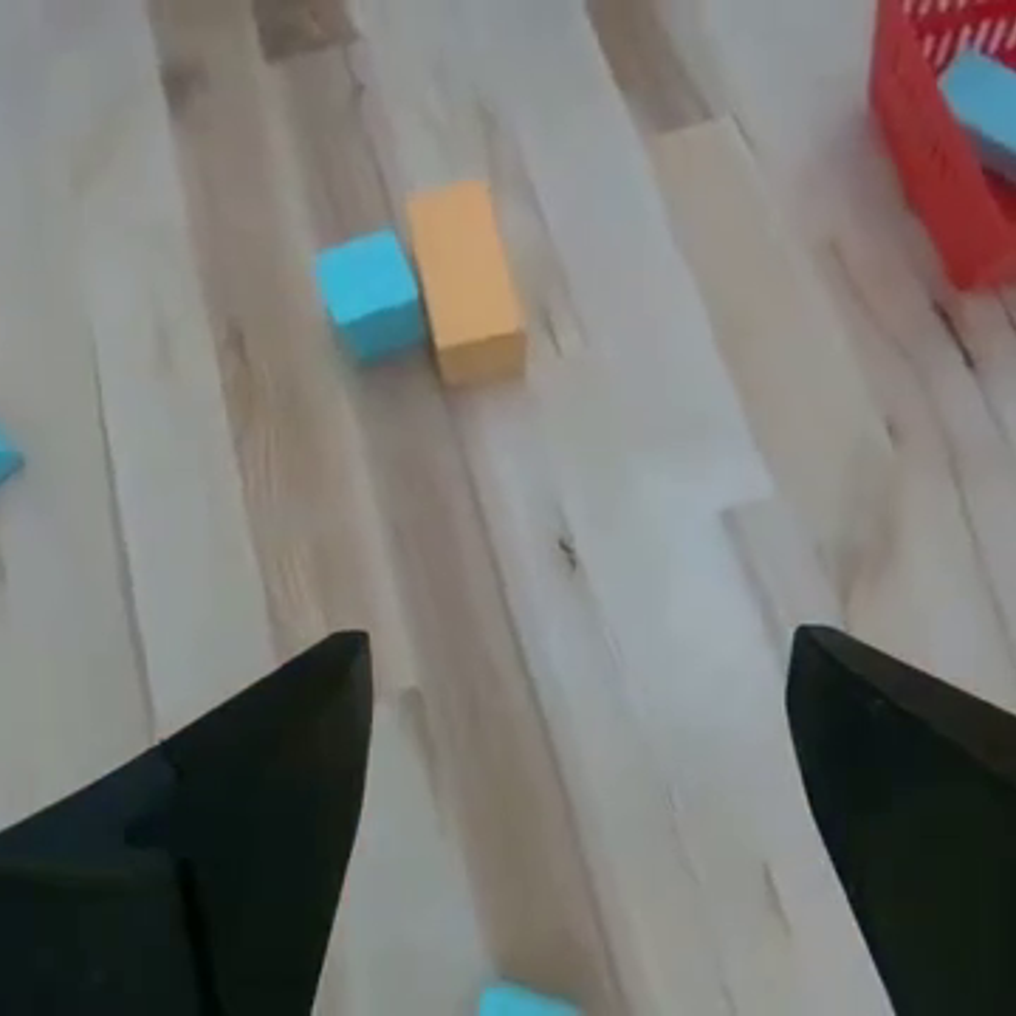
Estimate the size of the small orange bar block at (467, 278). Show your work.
Physical span ≈ 6.7 cm
Opposite edges: (447, 188), (489, 378)
Span in the image = sqrt((489 - 447)^2 + (378 - 188)^2) = 195 px
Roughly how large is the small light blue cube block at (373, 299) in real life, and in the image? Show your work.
Physical span ≈ 4.1 cm
Opposite edges: (353, 240), (392, 355)
Span in the image = sqrt((392 - 353)^2 + (355 - 240)^2) = 121 px
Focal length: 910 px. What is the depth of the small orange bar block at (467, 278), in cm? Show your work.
Distance = focal length * physical span / span in the image = 910 * 6.7 / 195 = 31.3 cm
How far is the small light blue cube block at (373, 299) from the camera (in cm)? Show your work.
Distance = focal length * physical span / span in the image = 910 * 4.1 / 121 = 30.8 cm
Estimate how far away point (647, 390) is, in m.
0.320
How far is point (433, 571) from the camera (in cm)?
30.7
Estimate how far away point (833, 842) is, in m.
0.094
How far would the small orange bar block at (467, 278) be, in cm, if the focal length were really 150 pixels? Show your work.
Distance = focal length * physical span / span in the image = 150 * 6.7 / 195 = 5.2 cm
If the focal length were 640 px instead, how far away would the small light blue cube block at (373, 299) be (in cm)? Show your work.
Distance = focal length * physical span / span in the image = 640 * 4.1 / 121 = 21.7 cm
